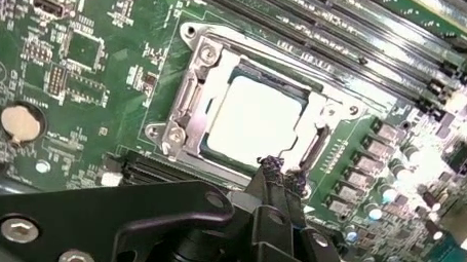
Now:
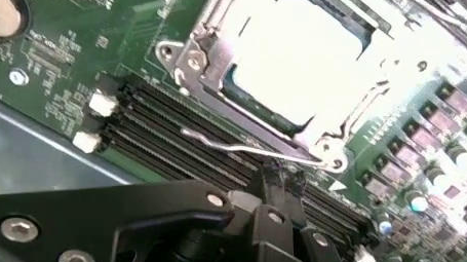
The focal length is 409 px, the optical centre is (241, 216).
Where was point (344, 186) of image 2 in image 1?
[313, 208]
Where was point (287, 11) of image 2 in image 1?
[240, 91]
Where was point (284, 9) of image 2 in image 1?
[237, 89]
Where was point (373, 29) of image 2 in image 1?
[308, 92]
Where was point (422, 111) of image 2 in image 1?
[362, 143]
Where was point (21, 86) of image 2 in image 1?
[45, 173]
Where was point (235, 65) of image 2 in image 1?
[208, 133]
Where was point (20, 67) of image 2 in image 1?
[43, 159]
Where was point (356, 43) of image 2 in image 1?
[296, 104]
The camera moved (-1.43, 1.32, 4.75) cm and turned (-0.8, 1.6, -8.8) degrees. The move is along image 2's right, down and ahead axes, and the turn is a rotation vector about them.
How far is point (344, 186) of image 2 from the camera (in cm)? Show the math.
Match in image 1: (313, 208)
Lens distortion: small
With the camera's turn undone = (313, 208) rotated by (0.8, -1.6, 8.8) degrees = (302, 213)
Disparity in x = 302 − 344 = -42 px
Pixels from centre = 302 − 241 = 61 px
Depth = (focal length × move right − pixels from centre × move ahead) ÷ disparity = (409 × (-1.43) − 61 × 4.75) ÷ (-42) = (-584.87 − 289.75) ÷ (-42) = -874.62 ÷ (-42) = 20.8 cm
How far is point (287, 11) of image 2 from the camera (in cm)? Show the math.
Match in image 1: (240, 91)
Lens distortion: small
With the camera's turn undone = (240, 91) rotated by (0.8, -1.6, 8.8) degrees = (248, 85)
Disparity in y = 85 − 11 = 74 px
Pixels from centre = 85 − 216 = -131 px
Depth = (focal length × move down − pixels from centre × move ahead) ÷ disparity = (409 × 1.32 − (-131) × 4.75) ÷ 74 = (539.88 − (-622.25)) ÷ 74 = 1162.13 ÷ 74 = 15.7 cm
